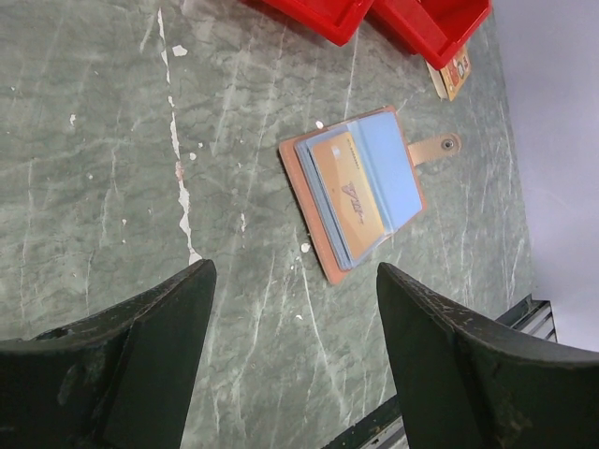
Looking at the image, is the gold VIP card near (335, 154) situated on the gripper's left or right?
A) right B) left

A

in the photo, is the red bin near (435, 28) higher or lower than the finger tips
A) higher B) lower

A

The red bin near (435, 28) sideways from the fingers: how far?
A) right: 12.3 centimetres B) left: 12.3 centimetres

A

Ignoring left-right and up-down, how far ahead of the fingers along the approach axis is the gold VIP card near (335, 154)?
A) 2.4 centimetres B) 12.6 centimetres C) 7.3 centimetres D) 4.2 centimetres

B

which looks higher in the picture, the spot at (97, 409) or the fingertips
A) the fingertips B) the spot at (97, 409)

A

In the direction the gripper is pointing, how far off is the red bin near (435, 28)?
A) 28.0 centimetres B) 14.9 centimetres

A

